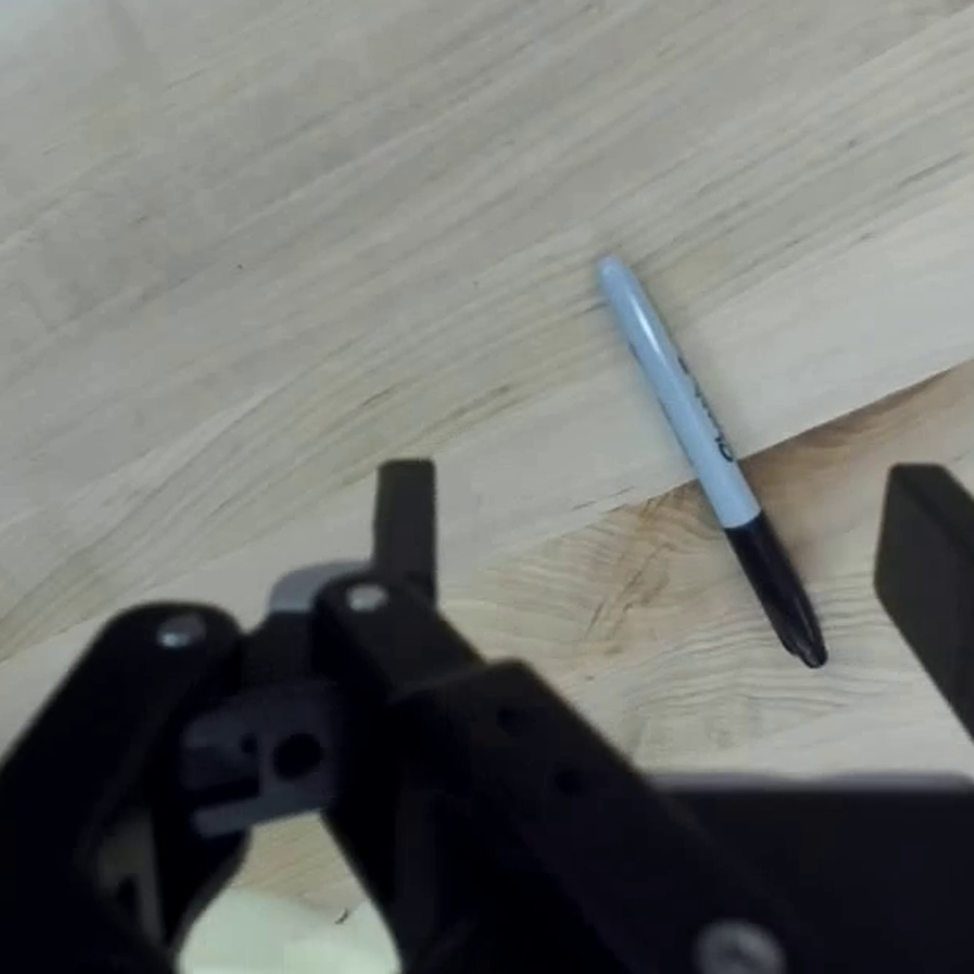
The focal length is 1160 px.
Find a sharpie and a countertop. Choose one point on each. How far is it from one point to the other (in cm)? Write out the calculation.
Sharpie: pixel (672, 382), depth: about 33.1 cm
Countertop: pixel (147, 265), depth: about 37.0 cm
Offset across the image: about 16.5 cm
Depth offset = 37.0 - 33.1 = 3.9 cm
Distance = sqrt(offset across the image^2 + depth offset^2) = sqrt(16.5^2 + 3.9^2) = 17.0 cm
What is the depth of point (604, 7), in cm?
31.3
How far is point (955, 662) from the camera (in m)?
0.14
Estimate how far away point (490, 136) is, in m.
0.33
